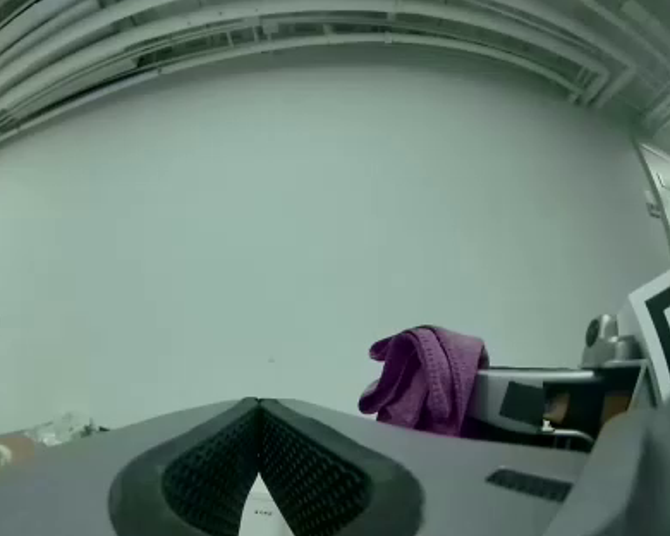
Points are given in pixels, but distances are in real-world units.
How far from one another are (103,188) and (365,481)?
1522 mm

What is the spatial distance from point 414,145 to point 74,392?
1.88m

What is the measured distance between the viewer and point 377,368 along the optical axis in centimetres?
87.6

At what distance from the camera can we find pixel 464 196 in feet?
3.59

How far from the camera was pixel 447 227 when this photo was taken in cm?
104.7

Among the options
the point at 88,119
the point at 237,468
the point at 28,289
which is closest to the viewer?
the point at 237,468

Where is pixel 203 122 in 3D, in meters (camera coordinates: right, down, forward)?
(-0.614, -0.743, 1.078)

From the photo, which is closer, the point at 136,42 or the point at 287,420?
the point at 287,420

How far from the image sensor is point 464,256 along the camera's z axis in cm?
102.3

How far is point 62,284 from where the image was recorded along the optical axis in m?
0.79

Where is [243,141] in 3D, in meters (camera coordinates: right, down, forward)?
(-0.392, -0.585, 1.061)

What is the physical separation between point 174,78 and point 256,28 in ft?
1.94

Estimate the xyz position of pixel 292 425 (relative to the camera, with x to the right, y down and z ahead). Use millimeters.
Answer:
(-12, 56, 83)

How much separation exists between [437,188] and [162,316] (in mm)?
1227

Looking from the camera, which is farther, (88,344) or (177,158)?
(177,158)

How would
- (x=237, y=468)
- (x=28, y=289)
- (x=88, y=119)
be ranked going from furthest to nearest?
(x=88, y=119) > (x=28, y=289) > (x=237, y=468)

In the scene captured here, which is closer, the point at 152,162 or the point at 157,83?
the point at 152,162

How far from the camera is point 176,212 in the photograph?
3.088 feet

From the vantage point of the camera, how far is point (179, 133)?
3.452ft

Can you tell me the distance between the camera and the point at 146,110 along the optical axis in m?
1.08

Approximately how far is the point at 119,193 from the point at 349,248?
1110 mm

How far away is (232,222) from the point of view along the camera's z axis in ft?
3.13

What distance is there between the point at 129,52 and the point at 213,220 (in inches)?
50.30
